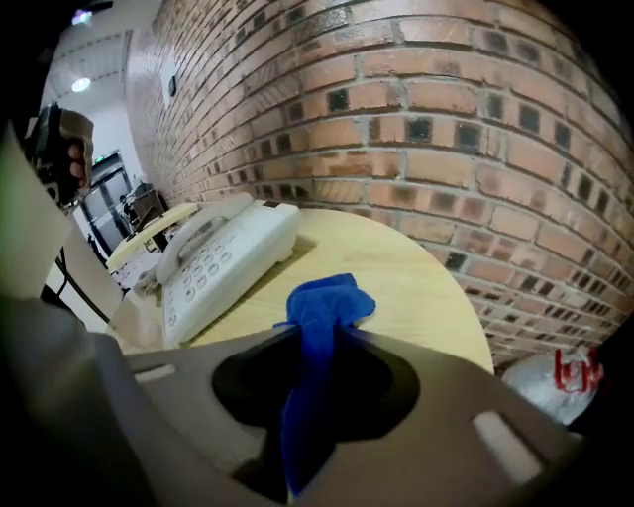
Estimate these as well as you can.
[request] Find the blue cloth. Give the pixel, then the depth in centimetres.
[reply] (322, 307), 11 centimetres
[request] distance between the spot at (369, 173) and the spot at (331, 217)? Use centimetres. Tell me briefly.
[reply] About 12 centimetres, straight-line.
[request] Need depth of the white desk phone from the camera. Use centimetres. Answer in a sentence.
[reply] The white desk phone sits about 15 centimetres away.
